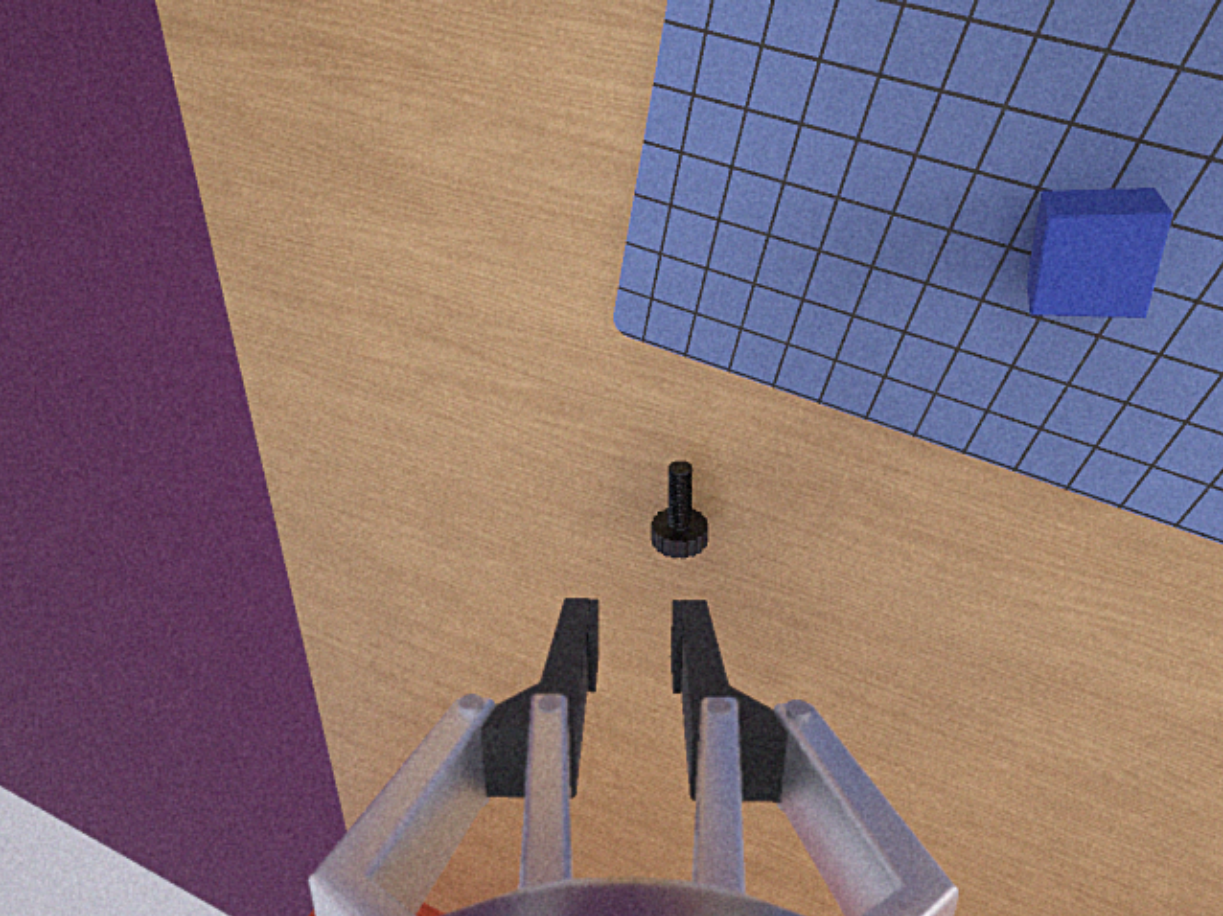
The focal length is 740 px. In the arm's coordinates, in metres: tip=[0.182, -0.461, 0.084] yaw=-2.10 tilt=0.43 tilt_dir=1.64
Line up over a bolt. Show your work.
Bolt: at (679, 522)
Going straight down, the gripper lands at: (779, 350)
Gap right in the image ≈ -0.035 m
Gap up in the image ≈ -0.091 m
Image right, in the arm's axes = (cos(yaw), sin(yaw)) = (cos(-2.10), sin(-2.10)) = (-0.505, -0.863)
Image up, in the arm's axes = (-sin(yaw), cos(yaw)) = (0.863, -0.505)
Move = gap right · image right + gap up · image up = -0.035 · (-0.505, -0.863) + (-0.091) · (0.863, -0.505) = (-0.061, 0.076) m
Target = tip + move = (0.182, -0.461) + (-0.061, 0.076) = (0.121, -0.385) m
Length of the move = √((-0.061)² + 0.076²) = 0.097 m
Lined up to begin with (within 0.02 m)? 0.097 ≥ 0.02, so no
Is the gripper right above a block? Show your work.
Block: at (1097, 251)
Going straight down, the gripper lands at: (779, 350)
Gap right in the image ≈ 0.097 m
Gap up in the image ≈ 0.065 m
Image right, in the arm's axes = (cos(yaw), sin(yaw)) = (cos(-2.10), sin(-2.10)) = (-0.505, -0.863)
Image up, in the arm's axes = (-sin(yaw), cos(yaw)) = (0.863, -0.505)
Move = gap right · image right + gap up · image up = 0.097 · (-0.505, -0.863) + 0.065 · (0.863, -0.505) = (0.007, -0.117) m
Target = tip + move = (0.182, -0.461) + (0.007, -0.117) = (0.189, -0.578) m
Length of the move = √(0.007² + (-0.117)²) = 0.117 m
Lined up (within 0.02 m)? 0.117 ≥ 0.02, so no
